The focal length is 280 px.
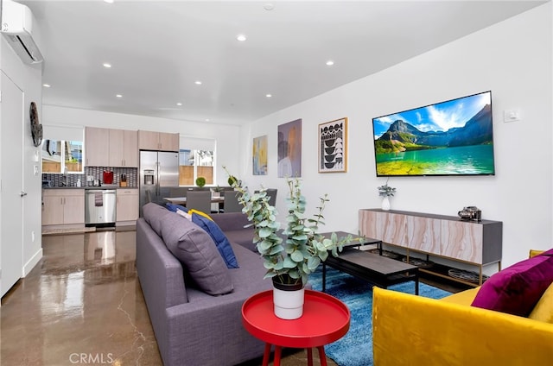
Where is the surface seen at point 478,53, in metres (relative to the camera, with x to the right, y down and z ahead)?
(2.13, -1.37, 3.00)

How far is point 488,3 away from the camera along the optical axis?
253cm

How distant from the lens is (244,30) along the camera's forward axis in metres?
3.03

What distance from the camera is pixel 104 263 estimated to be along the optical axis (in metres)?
3.69

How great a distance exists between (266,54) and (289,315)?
3236mm

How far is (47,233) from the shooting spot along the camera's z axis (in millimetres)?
5578

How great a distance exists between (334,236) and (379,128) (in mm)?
3174

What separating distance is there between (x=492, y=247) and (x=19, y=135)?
4938 mm

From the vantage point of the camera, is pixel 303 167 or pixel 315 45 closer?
pixel 315 45

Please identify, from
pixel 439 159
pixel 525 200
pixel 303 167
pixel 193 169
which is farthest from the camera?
pixel 193 169

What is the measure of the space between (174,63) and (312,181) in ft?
9.93

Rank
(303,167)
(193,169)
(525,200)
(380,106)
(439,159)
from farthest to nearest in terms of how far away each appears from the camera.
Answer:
(193,169) → (303,167) → (380,106) → (439,159) → (525,200)

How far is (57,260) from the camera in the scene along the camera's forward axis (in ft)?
12.5

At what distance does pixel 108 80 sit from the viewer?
456 centimetres

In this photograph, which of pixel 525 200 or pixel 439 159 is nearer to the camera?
pixel 525 200

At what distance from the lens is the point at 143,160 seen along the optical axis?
676 centimetres

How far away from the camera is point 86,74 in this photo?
14.1 ft

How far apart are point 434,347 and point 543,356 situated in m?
0.29

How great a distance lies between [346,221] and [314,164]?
127 centimetres

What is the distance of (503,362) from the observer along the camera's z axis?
88 cm

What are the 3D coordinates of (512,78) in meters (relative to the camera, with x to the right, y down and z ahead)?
(2.27, -1.00, 2.74)

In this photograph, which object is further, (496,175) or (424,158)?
(424,158)

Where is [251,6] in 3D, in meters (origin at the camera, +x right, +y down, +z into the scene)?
(-0.23, -1.62, 2.61)
